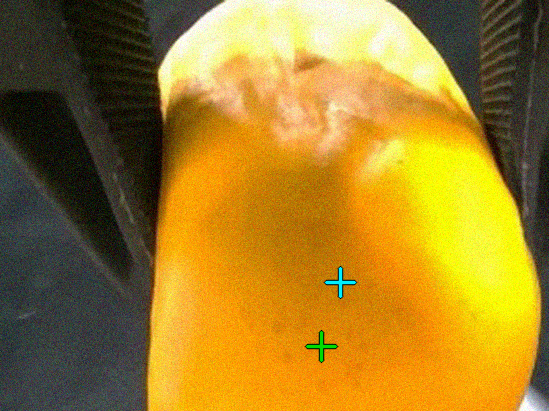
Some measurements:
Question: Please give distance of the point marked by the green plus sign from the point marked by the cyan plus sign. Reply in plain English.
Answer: The point marked by the cyan plus sign lies at a distance from the point marked by the green plus sign of about 0.7 cm.

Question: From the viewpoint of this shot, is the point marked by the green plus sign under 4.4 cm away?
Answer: No

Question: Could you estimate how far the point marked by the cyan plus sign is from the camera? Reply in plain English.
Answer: The range from the camera to the point marked by the cyan plus sign is 7.5 cm.

